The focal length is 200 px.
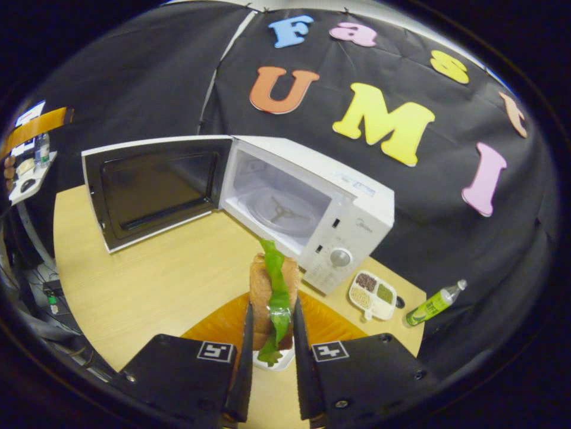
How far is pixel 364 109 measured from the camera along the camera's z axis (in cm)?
57.7

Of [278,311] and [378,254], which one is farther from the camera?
[378,254]

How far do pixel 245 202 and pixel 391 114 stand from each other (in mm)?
658

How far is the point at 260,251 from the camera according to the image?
47.5 centimetres

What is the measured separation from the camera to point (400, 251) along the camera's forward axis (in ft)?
2.170

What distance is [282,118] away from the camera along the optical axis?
72.4 centimetres

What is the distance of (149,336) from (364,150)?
2.818 ft

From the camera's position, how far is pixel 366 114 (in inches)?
22.89

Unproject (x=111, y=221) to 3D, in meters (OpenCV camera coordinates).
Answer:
(-0.353, 0.013, 0.263)

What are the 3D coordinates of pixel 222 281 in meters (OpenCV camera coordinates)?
(-0.130, 0.159, 0.357)

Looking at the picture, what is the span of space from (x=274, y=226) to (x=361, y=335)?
444 mm

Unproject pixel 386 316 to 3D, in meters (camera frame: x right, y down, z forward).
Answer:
(0.278, 0.301, 0.380)

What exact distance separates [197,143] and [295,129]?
19.26 inches

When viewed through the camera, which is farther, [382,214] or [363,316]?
[363,316]

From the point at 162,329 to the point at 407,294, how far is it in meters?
0.697

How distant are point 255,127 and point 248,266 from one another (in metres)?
0.698

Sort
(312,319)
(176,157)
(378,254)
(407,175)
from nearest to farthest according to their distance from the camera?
(312,319) < (176,157) < (407,175) < (378,254)

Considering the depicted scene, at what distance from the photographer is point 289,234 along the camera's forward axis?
51.2 cm

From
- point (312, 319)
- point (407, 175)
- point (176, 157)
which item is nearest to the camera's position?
point (312, 319)

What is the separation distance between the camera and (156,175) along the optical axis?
0.324 meters

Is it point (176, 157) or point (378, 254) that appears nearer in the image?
point (176, 157)

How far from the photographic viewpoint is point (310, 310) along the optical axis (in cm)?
11.2

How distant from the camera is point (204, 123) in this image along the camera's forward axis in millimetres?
818
